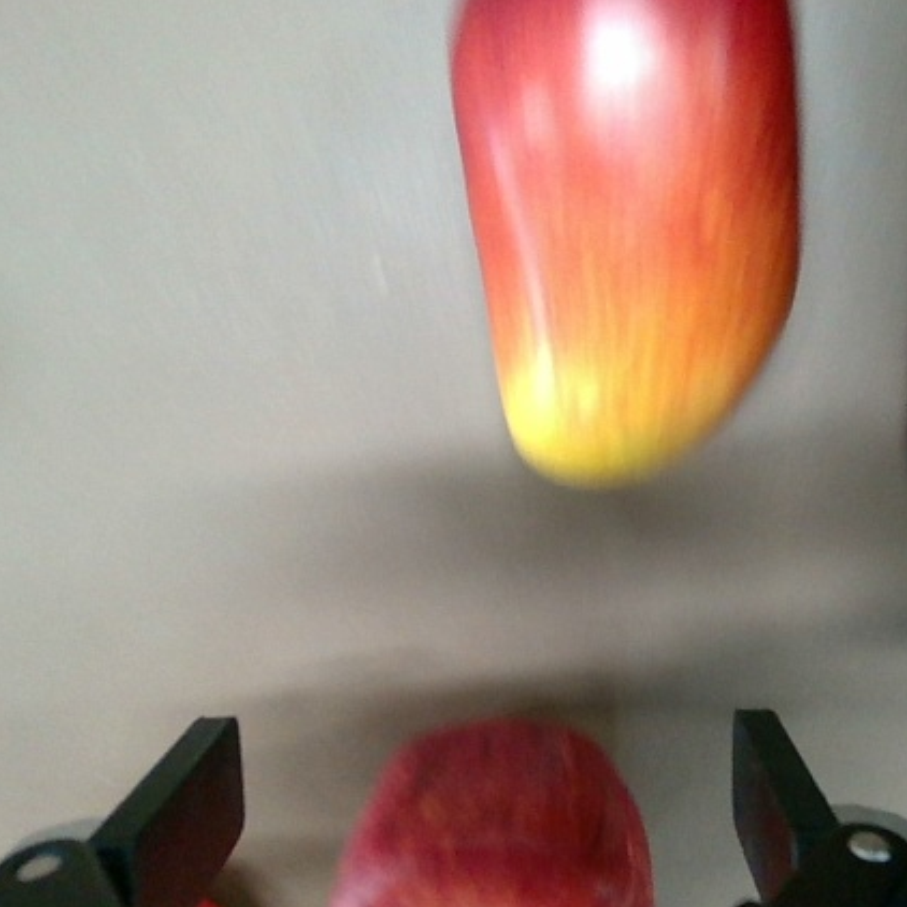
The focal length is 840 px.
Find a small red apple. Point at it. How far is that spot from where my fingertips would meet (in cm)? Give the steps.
Where the fingertips would meet: at (491, 732), depth: about 16.4 cm
Small red apple: at (491, 847), depth: about 14.9 cm
Ahead = object depth - fingertip depth = 14.9 - 16.4 = -1.5 cm
Right of the fingertips: about 0.1 cm
Down from the fingertips: about 1.5 cm
Total distance = sqrt(ahead^2 + right^2 + down^2) = sqrt((-1.5)^2 + 0.1^2 + 1.5^2) = 2.1 cm
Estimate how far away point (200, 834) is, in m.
0.133
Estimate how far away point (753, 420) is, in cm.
19.3
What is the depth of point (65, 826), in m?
0.215
